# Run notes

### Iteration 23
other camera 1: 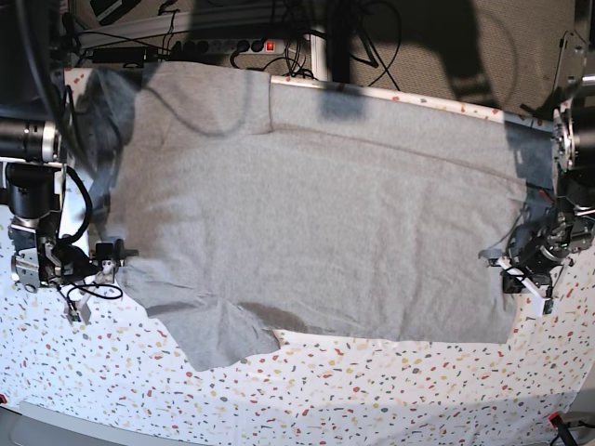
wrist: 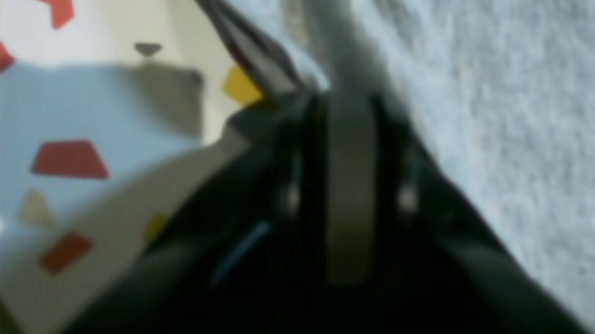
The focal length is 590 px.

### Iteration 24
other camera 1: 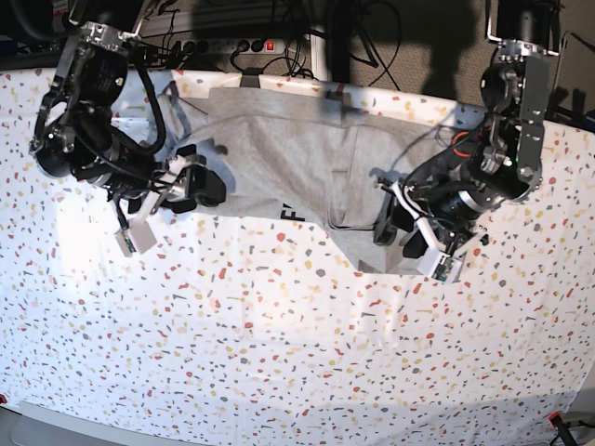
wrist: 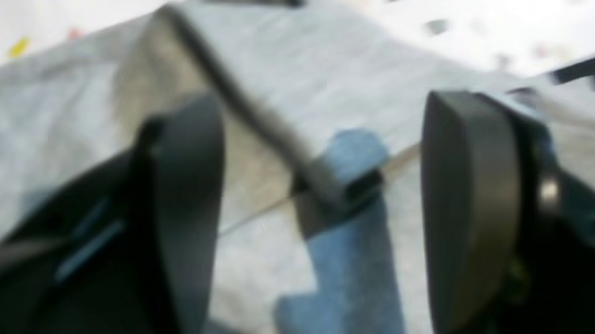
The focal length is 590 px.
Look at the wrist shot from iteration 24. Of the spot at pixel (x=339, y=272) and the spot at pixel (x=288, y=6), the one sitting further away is the spot at pixel (x=288, y=6).
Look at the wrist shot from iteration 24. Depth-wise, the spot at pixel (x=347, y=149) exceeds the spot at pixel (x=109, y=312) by 9 cm.
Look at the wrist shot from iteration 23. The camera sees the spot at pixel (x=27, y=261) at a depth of 12 cm.
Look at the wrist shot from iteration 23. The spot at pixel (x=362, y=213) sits 9 cm from the camera.
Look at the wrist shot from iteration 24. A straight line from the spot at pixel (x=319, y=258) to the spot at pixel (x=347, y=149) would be 3 cm long.
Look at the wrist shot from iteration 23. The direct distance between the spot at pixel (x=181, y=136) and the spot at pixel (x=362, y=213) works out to 5 cm.
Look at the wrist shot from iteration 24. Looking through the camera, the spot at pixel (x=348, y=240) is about 18 cm away.
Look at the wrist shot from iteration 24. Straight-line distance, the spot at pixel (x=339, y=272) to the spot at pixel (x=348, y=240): 1 cm.
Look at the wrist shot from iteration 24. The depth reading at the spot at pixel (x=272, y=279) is 18 cm.
